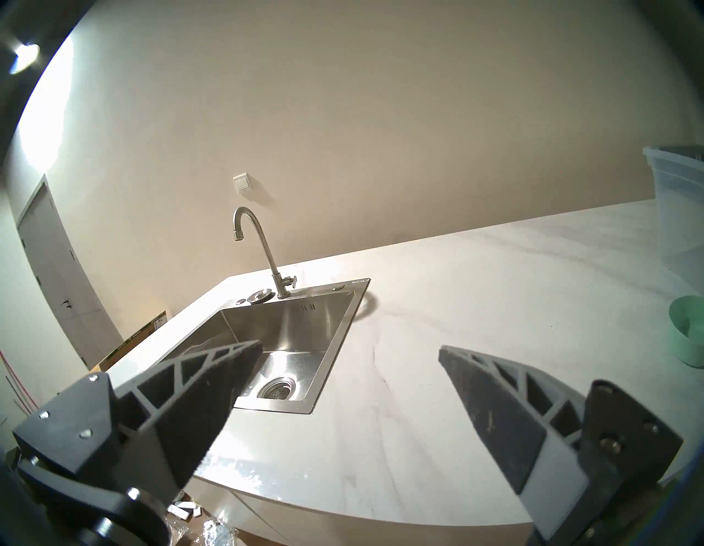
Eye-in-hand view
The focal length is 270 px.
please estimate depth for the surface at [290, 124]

Maybe 110.9 centimetres.

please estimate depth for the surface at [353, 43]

Maybe 92.8 centimetres.

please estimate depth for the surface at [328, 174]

Maybe 116.7 centimetres.

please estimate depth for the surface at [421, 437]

Maybe 29.7 centimetres.

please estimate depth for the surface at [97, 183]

Maybe 145.2 centimetres.

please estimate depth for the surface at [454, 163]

Maybe 104.6 centimetres.

